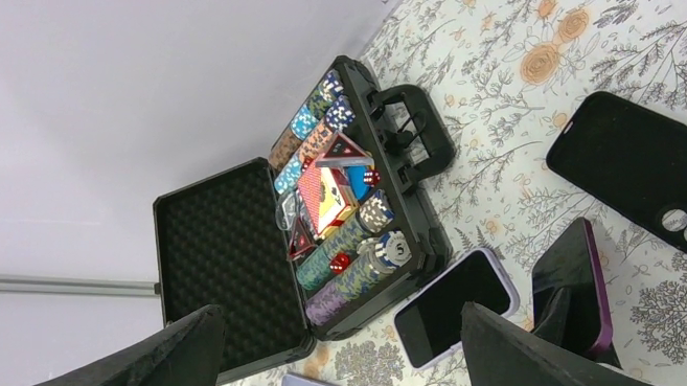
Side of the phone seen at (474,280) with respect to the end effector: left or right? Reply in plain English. Aligning the TCP with the phone seen at (474,280) requires a shift to the right.
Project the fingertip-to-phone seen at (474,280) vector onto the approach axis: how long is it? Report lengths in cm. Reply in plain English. Projected onto the approach axis, the distance from the fingertips to the phone seen at (474,280) comes to 19 cm.
